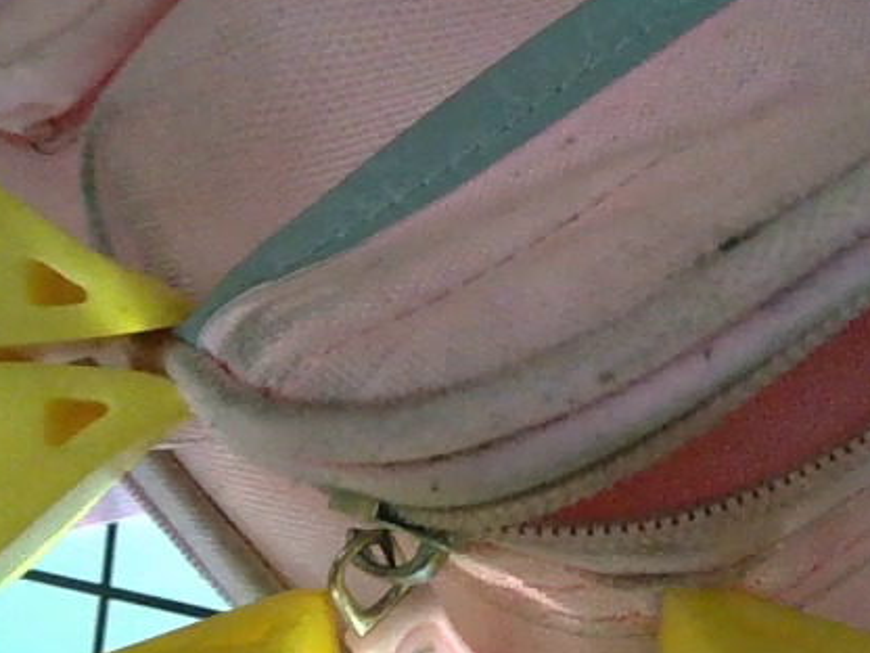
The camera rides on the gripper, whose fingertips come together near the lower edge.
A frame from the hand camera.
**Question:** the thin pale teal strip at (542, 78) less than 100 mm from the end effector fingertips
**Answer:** Yes

